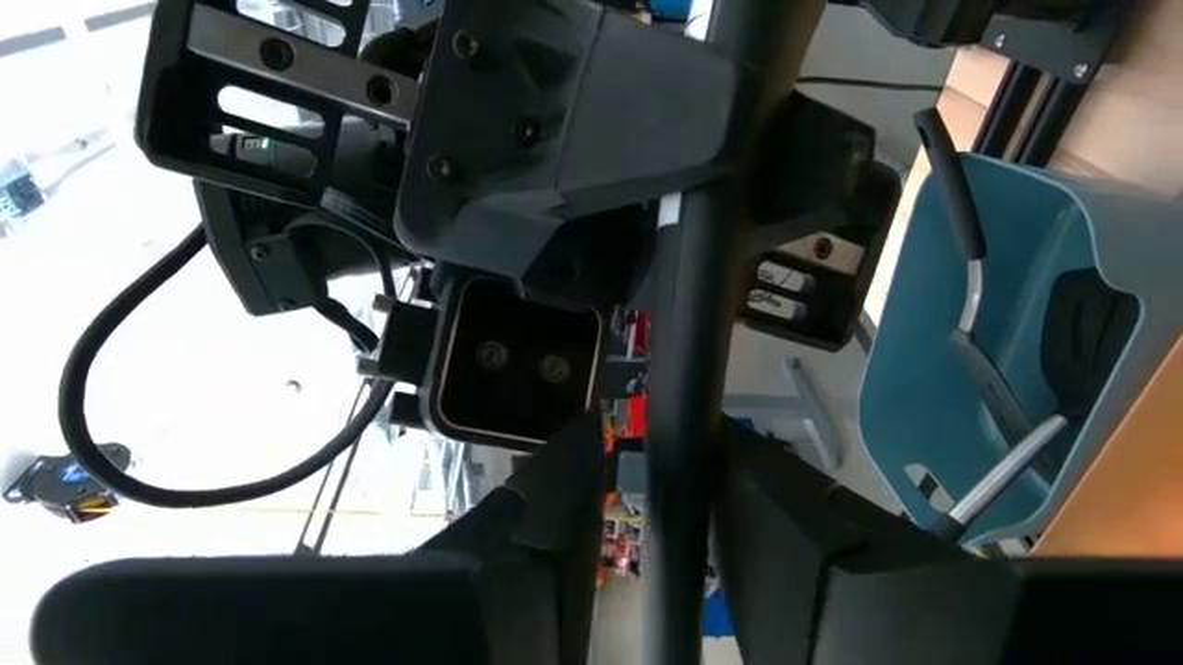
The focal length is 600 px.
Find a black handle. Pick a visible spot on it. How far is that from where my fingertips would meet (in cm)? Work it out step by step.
Where the fingertips would meet: pixel (651, 442), depth: about 11.0 cm
Black handle: pixel (930, 126), depth: about 42.7 cm
Ahead = object depth - fingertip depth = 42.7 - 11.0 = 31.7 cm
Right of the fingertips: about 23.1 cm
Down from the fingertips: about -17.1 cm
Total distance = sqrt(ahead^2 + right^2 + down^2) = sqrt(31.7^2 + 23.1^2 + (-17.1)^2) = 42.8 cm
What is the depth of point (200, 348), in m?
3.205
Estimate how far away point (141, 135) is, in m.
0.113
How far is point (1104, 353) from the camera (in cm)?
42.5
